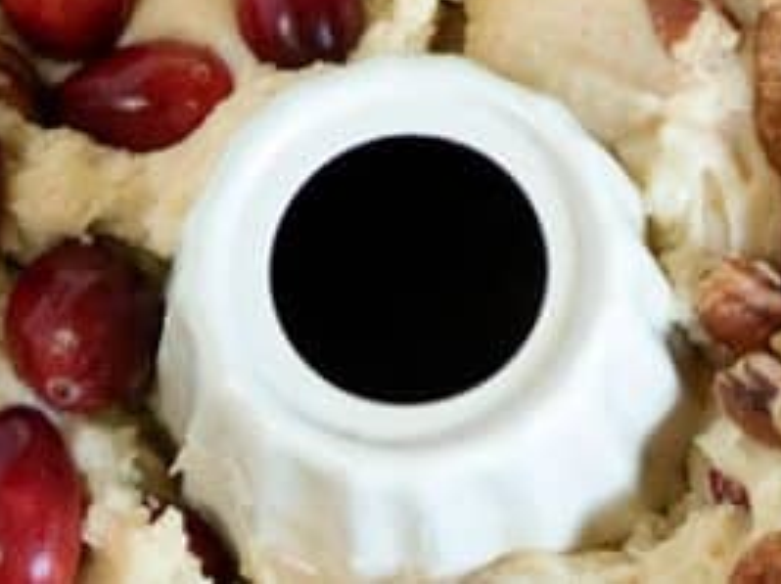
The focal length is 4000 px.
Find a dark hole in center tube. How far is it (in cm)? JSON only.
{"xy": [409, 271], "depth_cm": 34.9}
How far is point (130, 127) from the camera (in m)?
0.36
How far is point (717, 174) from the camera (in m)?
0.36
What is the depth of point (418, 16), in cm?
36.4
